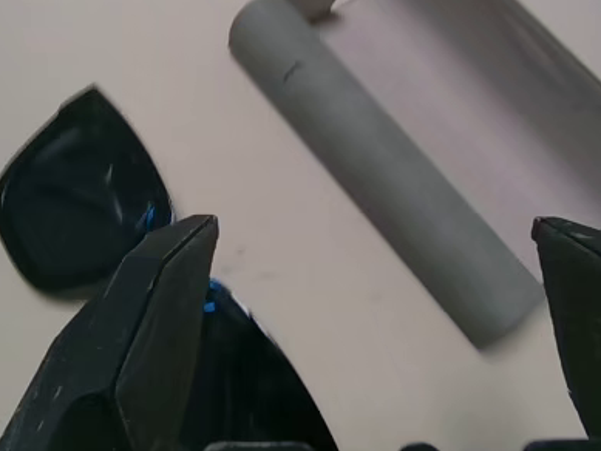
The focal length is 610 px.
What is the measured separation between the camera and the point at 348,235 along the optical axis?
222 mm

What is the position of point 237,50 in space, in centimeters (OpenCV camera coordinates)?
(-2.5, -7.0, 24.0)

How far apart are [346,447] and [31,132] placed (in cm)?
14.8

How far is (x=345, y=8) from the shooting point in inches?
10.65

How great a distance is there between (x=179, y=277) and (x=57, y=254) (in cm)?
10.0

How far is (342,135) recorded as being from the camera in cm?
22.1

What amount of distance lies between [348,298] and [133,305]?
5.02 inches

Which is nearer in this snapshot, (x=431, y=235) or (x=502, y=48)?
(x=431, y=235)

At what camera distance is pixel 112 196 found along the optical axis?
0.634 ft

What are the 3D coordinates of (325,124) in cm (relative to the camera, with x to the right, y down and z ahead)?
(0.9, -3.8, 22.5)

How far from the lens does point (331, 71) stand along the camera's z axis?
223 mm

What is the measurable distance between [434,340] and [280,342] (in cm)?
5.4

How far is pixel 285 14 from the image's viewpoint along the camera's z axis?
23.1 cm

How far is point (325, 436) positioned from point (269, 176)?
0.09 m

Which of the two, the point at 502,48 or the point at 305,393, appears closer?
the point at 305,393

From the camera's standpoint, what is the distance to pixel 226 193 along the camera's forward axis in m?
0.22

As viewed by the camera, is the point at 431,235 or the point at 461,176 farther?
the point at 461,176

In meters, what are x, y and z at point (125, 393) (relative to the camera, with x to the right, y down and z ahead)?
(-0.022, 0.021, 0.080)

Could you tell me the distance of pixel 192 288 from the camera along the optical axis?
0.360ft

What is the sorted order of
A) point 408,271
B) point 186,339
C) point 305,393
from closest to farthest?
1. point 186,339
2. point 305,393
3. point 408,271

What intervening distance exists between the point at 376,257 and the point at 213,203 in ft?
0.20

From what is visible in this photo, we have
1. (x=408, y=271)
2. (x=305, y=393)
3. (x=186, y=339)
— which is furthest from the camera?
(x=408, y=271)

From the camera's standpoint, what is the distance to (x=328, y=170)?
0.763 ft
